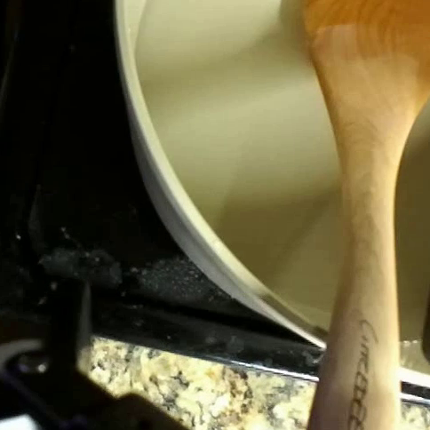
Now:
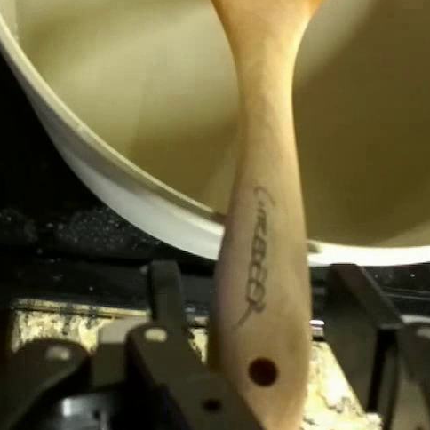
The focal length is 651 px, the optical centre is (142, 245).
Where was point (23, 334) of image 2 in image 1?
[91, 355]
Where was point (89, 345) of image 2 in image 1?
[149, 375]
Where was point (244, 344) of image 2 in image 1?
out of view
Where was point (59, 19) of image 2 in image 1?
[169, 77]
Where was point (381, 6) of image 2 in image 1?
out of view
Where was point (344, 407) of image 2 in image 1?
out of view
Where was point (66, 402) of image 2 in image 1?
on the gripper
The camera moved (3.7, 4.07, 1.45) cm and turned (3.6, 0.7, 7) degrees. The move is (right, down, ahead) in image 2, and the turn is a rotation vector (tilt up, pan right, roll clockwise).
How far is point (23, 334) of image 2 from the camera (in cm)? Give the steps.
Match in image 1: (91, 355)
Lens distortion: small
With the camera's turn undone = (91, 355) rotated by (-3.6, -0.7, -7) degrees = (99, 404)
Shift in x = 99 - 23 = 76 px
Pixels from centre = 99 - 142 = -43 px
Depth = (focal length * move right - pixels from centre * move ahead) / shift = (651 * 3.7 - (-43) * 1.45) / 76 = (2408.7 - (-62.35)) / 76 = 2471.05 / 76 = 32.5 cm
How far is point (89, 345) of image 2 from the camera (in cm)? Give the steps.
Match in image 1: (149, 375)
Lens distortion: small
With the camera's turn undone = (149, 375) rotated by (-3.6, -0.7, -7) degrees = (160, 417)
Shift in y = 417 - 345 = 72 px
Pixels from centre = 417 - 245 = 172 px
Depth = (focal length * move down - pixels from centre * move ahead) / shift = (651 * 4.07 - 172 * 1.45) / 72 = (2649.57 - 249.4) / 72 = 2400.17 / 72 = 33.3 cm
